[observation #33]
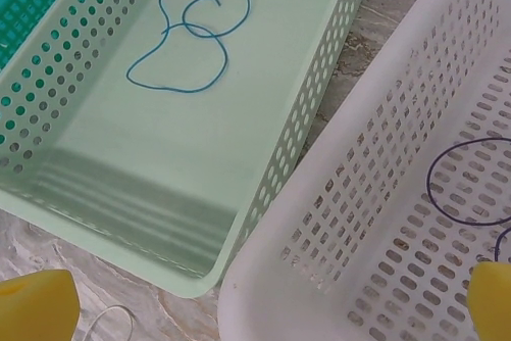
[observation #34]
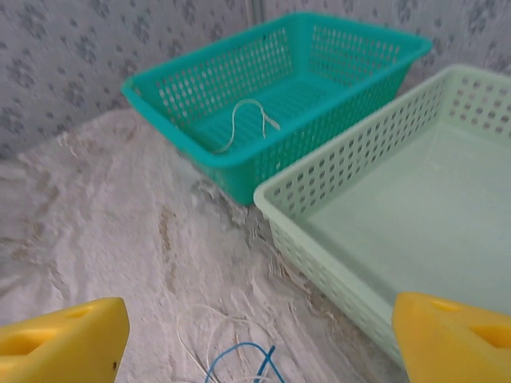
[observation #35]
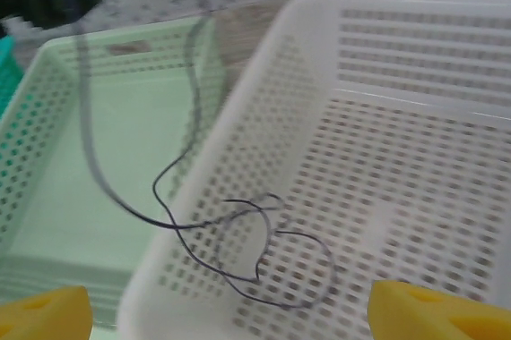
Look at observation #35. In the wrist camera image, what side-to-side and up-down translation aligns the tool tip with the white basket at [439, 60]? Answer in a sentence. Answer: I'd say 7.5 in right and 1.1 in up.
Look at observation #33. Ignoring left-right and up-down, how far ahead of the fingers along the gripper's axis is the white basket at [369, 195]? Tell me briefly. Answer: 5.6 in more.
